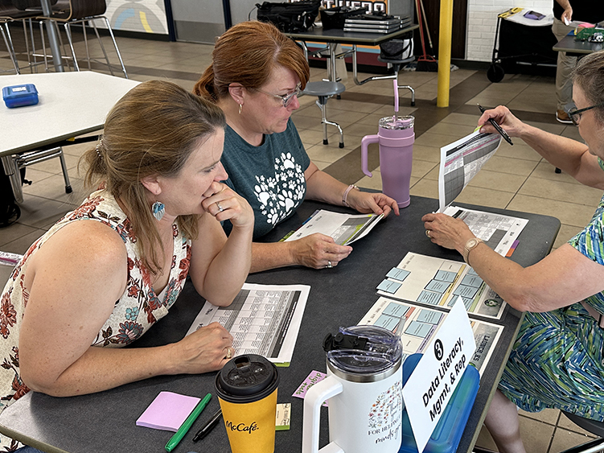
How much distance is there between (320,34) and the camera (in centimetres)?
531

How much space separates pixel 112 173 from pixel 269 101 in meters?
0.68

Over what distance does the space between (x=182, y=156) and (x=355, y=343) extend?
612mm

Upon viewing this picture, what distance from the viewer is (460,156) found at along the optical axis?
166 centimetres

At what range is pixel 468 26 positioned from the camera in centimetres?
704

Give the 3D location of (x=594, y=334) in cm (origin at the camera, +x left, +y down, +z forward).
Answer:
(-73, 27, 146)

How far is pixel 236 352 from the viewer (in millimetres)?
1282

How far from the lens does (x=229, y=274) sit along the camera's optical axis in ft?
4.71

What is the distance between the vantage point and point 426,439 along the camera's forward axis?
0.95 m

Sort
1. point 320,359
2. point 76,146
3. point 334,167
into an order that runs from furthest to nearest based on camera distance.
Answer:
1. point 76,146
2. point 334,167
3. point 320,359

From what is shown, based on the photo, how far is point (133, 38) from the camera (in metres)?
10.1

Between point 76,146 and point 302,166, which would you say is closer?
point 302,166

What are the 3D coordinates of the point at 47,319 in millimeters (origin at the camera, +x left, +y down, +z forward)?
(466, 171, 1118)

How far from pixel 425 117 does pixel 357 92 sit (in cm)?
123

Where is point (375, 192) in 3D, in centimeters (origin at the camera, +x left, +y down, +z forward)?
(-24, -11, 197)

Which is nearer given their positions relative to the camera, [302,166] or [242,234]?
[242,234]

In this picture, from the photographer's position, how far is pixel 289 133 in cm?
209

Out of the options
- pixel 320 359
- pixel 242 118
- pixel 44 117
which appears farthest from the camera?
pixel 44 117

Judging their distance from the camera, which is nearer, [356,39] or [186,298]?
[186,298]

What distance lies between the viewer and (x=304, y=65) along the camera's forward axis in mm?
1885

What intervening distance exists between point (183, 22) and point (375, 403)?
31.1 ft

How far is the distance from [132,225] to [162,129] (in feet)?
0.71

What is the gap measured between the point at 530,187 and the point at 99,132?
2.81 metres
